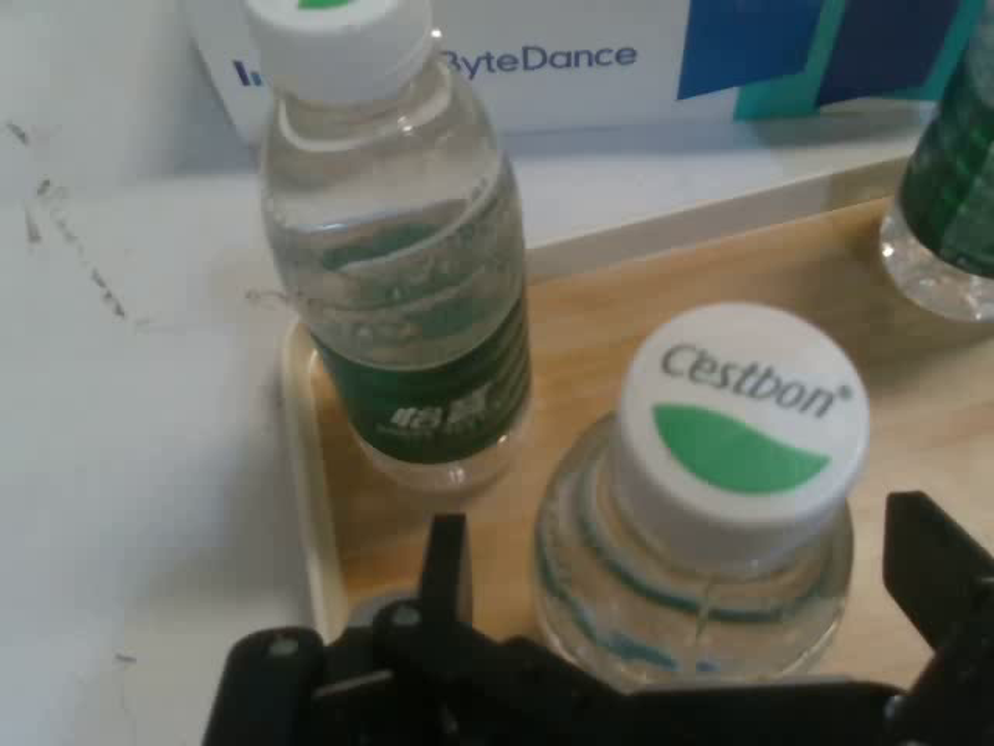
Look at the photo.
- Looking at the white cap @ (743, 426), how wide is it? Report lengths in cm.
- 2.9 centimeters
- depth of the white cap @ (743, 426)
Report lengths in cm.
- 11.5 centimeters
- Which object lies further away from the lens, the box or the bottle @ (392, 205)?
- the box
